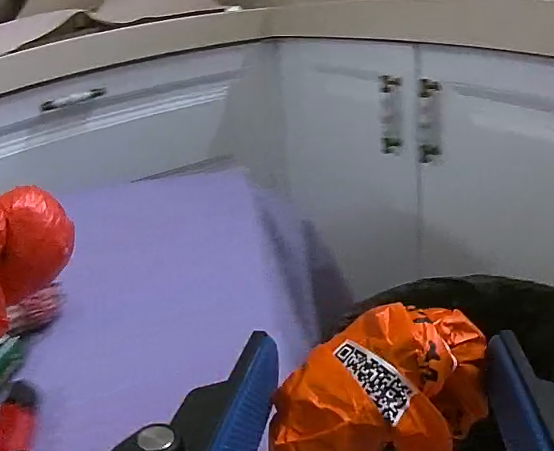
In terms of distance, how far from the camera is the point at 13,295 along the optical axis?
17.9 cm

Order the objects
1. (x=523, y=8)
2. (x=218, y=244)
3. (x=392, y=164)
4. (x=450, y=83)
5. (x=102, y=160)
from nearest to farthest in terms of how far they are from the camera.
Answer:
(x=218, y=244) → (x=523, y=8) → (x=450, y=83) → (x=392, y=164) → (x=102, y=160)

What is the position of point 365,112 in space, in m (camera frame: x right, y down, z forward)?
(0.139, -0.181, 0.771)

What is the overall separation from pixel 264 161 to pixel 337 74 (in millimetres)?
296

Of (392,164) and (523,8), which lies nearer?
(523,8)

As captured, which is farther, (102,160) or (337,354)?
(102,160)

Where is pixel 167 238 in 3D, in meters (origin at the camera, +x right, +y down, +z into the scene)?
(-0.092, 0.011, 0.407)

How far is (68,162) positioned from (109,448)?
735mm

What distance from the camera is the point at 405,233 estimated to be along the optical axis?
30.69 inches

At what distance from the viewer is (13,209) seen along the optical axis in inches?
6.95

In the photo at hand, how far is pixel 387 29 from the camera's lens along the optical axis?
25.48 inches

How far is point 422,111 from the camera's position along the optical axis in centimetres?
64.7

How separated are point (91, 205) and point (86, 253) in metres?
0.12

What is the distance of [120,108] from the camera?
2.821ft

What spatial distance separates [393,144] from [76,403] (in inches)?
23.51

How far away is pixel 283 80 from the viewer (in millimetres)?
974

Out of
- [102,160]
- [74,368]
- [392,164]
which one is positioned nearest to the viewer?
[74,368]

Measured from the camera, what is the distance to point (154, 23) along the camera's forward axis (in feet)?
2.68

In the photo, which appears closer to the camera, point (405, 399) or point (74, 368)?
point (405, 399)

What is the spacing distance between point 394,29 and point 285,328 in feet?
1.63

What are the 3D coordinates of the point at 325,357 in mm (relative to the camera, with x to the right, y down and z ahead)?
(10, 29, 106)

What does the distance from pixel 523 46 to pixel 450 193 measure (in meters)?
0.25

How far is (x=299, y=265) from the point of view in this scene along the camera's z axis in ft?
1.82
